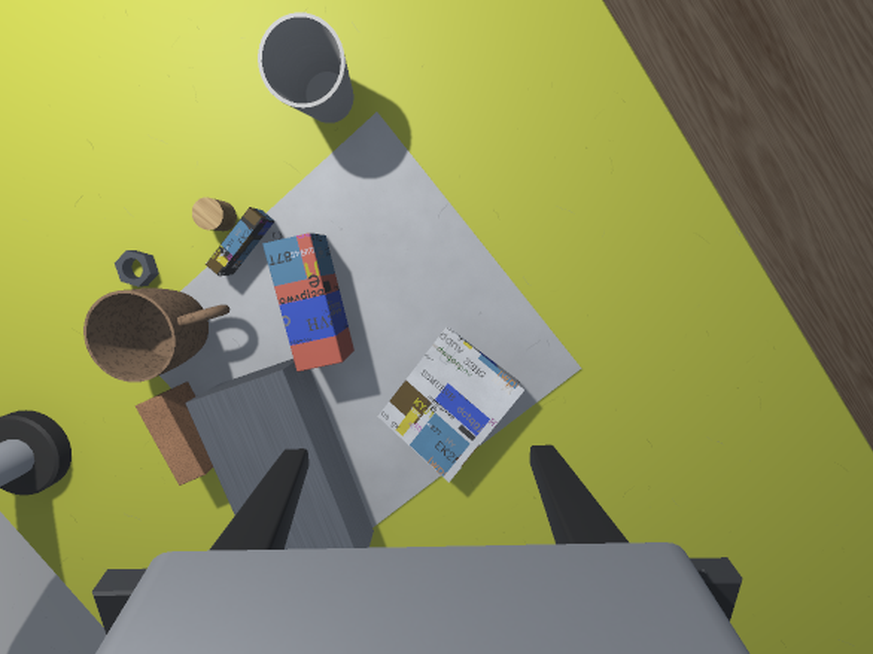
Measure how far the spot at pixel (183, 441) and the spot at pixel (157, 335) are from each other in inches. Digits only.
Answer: 5
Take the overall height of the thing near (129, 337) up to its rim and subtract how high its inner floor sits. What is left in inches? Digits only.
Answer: 3
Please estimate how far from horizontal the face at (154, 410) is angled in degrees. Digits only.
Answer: 0
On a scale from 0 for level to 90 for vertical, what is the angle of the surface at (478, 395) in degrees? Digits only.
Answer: 21
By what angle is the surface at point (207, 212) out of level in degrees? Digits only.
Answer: 0
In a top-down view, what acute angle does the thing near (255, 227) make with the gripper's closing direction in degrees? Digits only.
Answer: 48
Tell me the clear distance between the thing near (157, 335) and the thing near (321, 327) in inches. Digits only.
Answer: 2
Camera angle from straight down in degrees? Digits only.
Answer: 8
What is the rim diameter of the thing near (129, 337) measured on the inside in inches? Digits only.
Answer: 3
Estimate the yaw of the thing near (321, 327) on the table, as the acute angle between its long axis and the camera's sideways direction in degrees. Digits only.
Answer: 78
